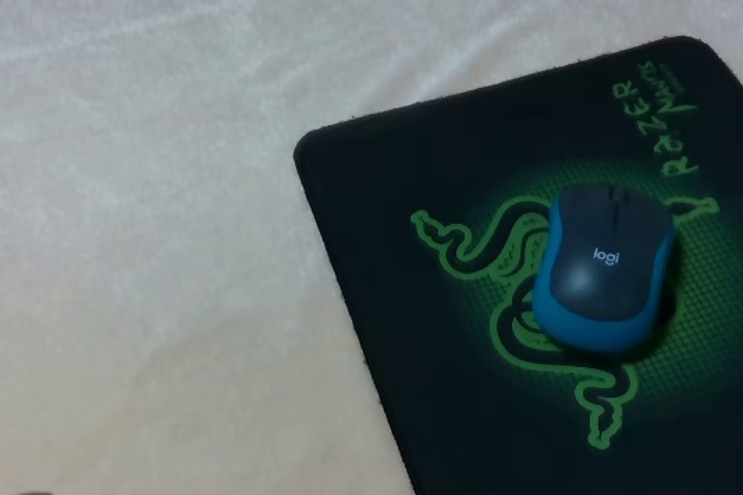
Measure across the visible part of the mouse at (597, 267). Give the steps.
Physical size: about 5.2 cm
Endpoints: (544, 256), (662, 282)
Size in the image = sqrt((662 - 544)^2 + (282 - 256)^2) = 121 px
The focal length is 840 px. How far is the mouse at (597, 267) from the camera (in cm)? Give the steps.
Distance = focal length * physical size / size in the image = 840 * 5.2 / 121 = 36.1 cm
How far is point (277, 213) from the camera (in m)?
0.436
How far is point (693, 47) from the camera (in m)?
0.486
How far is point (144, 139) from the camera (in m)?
0.464
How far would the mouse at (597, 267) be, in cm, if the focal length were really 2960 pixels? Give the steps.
Distance = focal length * physical size / size in the image = 2960 * 5.2 / 121 = 127.2 cm
